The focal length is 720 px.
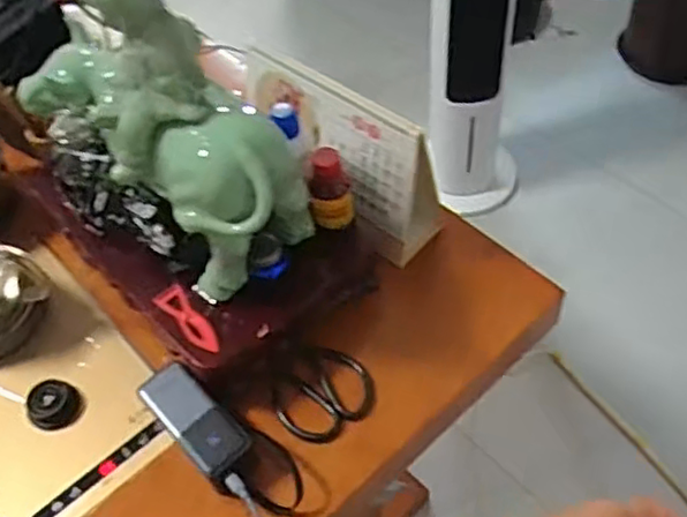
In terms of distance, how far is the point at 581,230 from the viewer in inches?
71.06

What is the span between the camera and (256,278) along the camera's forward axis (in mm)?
756

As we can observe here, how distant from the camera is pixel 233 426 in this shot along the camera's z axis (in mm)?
711

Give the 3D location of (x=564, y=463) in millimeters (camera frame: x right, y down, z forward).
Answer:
(434, 402, 1423)

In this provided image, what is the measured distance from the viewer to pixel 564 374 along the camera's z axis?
58.05 inches

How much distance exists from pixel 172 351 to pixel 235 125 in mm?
267

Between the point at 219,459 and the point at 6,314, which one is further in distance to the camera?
the point at 6,314

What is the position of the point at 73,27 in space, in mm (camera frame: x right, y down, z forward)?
(-294, -251, 788)

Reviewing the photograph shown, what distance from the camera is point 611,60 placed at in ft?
6.99

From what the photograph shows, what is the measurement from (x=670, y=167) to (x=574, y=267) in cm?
32.2

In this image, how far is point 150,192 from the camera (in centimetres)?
72.4

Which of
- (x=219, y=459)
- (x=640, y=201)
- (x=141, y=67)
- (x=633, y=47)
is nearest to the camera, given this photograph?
(x=141, y=67)

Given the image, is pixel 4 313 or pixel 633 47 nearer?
pixel 4 313

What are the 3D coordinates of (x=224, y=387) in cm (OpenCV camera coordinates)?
(-12.5, 13.5, 75.8)

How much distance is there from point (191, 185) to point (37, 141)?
35.5cm

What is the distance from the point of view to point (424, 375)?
2.550ft

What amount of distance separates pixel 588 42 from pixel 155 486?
1.90 meters

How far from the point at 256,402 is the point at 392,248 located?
0.753 ft

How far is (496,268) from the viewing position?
33.93 inches

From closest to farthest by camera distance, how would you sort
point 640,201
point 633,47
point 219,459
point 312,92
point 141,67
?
point 141,67 → point 219,459 → point 312,92 → point 640,201 → point 633,47

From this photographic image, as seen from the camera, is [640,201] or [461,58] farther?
[640,201]

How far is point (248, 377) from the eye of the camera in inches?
30.26

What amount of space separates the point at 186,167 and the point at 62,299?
0.32 m
